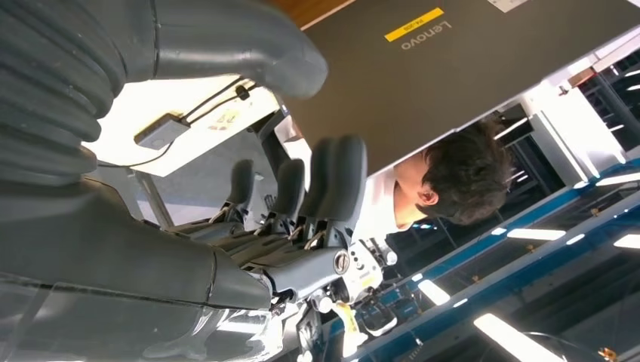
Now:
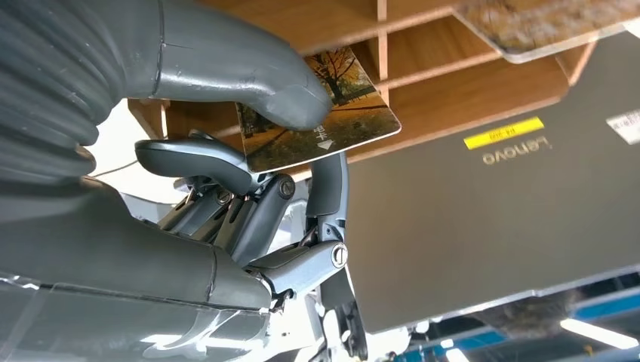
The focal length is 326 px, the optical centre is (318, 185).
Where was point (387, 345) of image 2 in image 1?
[364, 283]
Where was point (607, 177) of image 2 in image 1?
[493, 39]
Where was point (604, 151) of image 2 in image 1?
[489, 22]
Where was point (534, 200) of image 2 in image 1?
[444, 68]
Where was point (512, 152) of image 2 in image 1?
[423, 37]
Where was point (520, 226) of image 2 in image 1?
[437, 88]
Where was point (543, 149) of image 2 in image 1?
[445, 30]
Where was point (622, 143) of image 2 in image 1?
[500, 14]
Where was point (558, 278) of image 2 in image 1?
[468, 116]
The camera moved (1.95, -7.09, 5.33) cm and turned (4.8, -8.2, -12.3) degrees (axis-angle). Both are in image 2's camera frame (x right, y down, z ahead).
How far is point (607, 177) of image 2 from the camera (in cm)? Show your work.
In image 1: (493, 39)
Lens distortion: small
Without the rotation = (493, 39) rotated by (-4.8, 8.2, 12.3) degrees = (579, 106)
Parallax in y = 106 - 177 = -71 px
Pixels from centre = 106 - 185 = -79 px
Depth = (focal length * move down - pixels from centre * move ahead) / parallax = (326 * (-7.09) - (-79) * 5.33) / (-71) = (-2311.34 - (-421.07)) / (-71) = -1890.27 / (-71) = 26.6 cm
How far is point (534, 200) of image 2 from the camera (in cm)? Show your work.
In image 1: (444, 68)
Lens distortion: small
Without the rotation = (444, 68) rotated by (-4.8, 8.2, 12.3) degrees = (518, 126)
Parallax in y = 126 - 200 = -74 px
Pixels from centre = 126 - 185 = -59 px
Depth = (focal length * move down - pixels from centre * move ahead) / parallax = (326 * (-7.09) - (-59) * 5.33) / (-74) = (-2311.34 - (-314.47)) / (-74) = -1996.87 / (-74) = 27.0 cm
